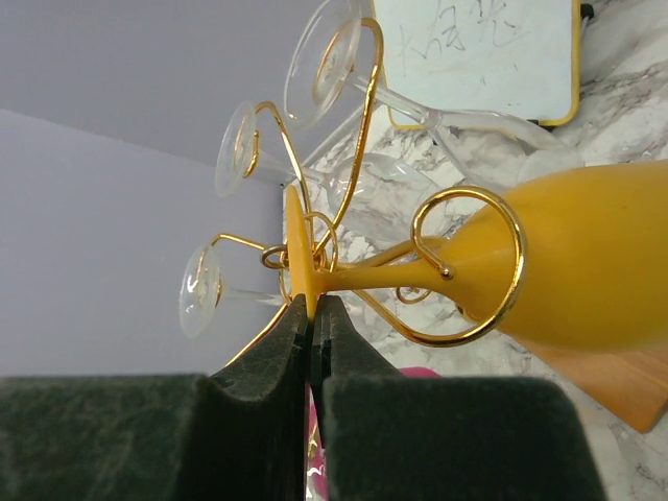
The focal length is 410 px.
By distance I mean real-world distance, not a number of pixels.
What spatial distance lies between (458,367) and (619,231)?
429 mm

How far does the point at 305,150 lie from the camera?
0.934 meters

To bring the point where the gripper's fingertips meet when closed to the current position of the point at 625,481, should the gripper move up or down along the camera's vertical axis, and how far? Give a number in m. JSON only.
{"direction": "down", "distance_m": 0.180}

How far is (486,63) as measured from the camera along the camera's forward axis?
1.570ft

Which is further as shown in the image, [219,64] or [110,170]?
[110,170]

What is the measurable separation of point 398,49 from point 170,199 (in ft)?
1.849

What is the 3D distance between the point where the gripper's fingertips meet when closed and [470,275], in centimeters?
5.4

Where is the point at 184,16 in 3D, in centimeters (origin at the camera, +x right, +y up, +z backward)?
(-22.8, 35.4, -61.0)

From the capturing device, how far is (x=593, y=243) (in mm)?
116

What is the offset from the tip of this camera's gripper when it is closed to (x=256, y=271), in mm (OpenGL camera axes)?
(-175, -26, -790)

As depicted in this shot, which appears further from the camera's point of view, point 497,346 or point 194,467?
point 497,346

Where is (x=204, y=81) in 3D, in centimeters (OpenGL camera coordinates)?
(-23.6, 30.5, -73.0)

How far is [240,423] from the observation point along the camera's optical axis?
0.041m

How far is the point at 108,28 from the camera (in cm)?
62.0

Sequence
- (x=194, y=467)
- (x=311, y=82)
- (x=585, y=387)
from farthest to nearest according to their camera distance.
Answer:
(x=585, y=387), (x=311, y=82), (x=194, y=467)

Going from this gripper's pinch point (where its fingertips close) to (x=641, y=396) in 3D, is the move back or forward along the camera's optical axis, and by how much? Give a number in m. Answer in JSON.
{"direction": "forward", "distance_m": 0.189}

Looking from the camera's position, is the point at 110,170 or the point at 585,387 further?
the point at 110,170

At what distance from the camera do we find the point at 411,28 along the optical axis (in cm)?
55.2

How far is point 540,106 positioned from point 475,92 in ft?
0.289

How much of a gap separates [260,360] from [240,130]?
23.2cm

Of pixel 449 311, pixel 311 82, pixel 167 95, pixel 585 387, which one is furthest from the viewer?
pixel 167 95

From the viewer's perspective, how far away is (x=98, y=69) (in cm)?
68.9

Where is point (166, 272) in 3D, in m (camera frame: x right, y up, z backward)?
(-0.341, -0.041, -0.824)

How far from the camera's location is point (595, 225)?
0.385 feet

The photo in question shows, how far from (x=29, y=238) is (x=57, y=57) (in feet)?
1.005

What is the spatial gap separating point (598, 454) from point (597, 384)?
0.067 meters

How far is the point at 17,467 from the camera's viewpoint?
1.17 inches
